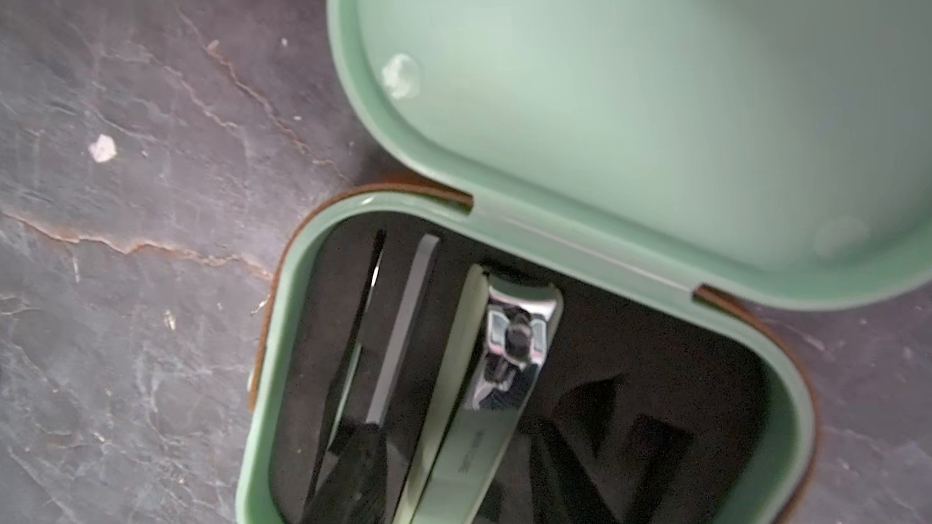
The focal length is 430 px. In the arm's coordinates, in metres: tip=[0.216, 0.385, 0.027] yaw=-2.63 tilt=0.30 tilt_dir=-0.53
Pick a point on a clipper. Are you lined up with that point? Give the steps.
Clipper: at (512, 332)
Where the gripper would land: (466, 445)
Gap right in the picture ≈ 0.010 m
Gap up in the picture ≈ 0.028 m
Picture right, in the arm's axes = (cos(yaw), sin(yaw)) = (cos(-2.63), sin(-2.63)) = (-0.872, -0.490)
Picture up, in the arm's axes = (-sin(yaw), cos(yaw)) = (0.490, -0.872)
Move = gap right × picture right + gap up × picture up = 0.010 × (-0.872, -0.490) + 0.028 × (0.490, -0.872) = (0.005, -0.029) m
Goal = tip + move = (0.216, 0.385) + (0.005, -0.029) = (0.221, 0.356) m
Distance to move = √(0.005² + (-0.029)²) = 0.029 m
Lined up (within 0.02 m)? 0.029 ≥ 0.02, so no
